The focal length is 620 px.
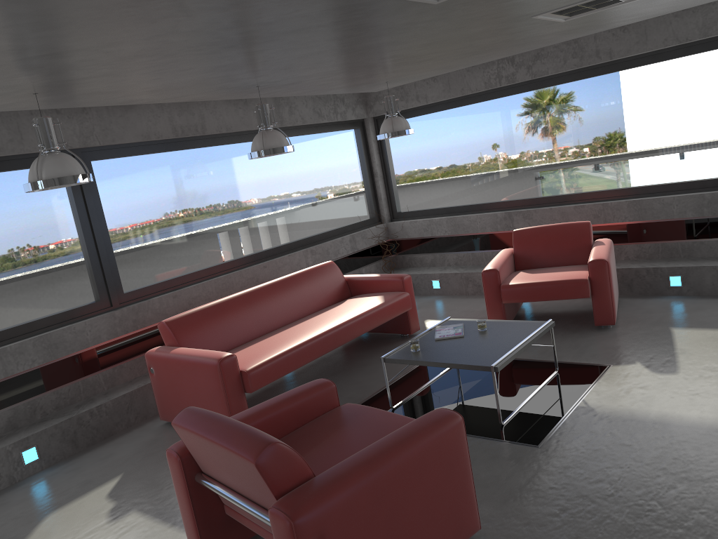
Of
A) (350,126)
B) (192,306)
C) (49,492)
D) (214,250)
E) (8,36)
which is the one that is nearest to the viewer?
(8,36)

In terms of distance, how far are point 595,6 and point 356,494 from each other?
3.67m

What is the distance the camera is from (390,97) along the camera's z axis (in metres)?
6.38

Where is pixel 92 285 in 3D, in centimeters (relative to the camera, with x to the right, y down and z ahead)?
(-245, 15, 572)

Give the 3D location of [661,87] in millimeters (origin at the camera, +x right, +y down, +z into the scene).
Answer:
(3157, -1899, 6488)

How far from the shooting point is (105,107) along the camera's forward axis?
224 inches

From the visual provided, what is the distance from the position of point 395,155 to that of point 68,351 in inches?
201

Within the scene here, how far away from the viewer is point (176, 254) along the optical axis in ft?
21.0

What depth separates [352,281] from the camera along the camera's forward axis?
686 centimetres

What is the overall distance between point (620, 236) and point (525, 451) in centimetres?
394

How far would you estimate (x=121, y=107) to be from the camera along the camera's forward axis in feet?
19.1

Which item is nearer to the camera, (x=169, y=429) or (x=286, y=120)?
(x=169, y=429)

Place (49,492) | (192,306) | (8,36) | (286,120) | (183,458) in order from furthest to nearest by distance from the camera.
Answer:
(286,120) > (192,306) > (49,492) > (183,458) > (8,36)

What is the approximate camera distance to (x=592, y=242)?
6.36 meters

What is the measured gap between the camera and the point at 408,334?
6553 millimetres

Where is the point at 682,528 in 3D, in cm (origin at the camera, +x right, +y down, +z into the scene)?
(150, 120, 287)

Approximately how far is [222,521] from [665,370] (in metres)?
3.33

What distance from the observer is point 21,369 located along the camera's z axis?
16.7 ft

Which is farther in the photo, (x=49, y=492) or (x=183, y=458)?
(x=49, y=492)

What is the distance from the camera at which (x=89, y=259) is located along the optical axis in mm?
5647

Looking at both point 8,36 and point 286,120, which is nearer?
point 8,36

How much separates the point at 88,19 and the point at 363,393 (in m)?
3.63

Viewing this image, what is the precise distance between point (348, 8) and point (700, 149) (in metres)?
4.91
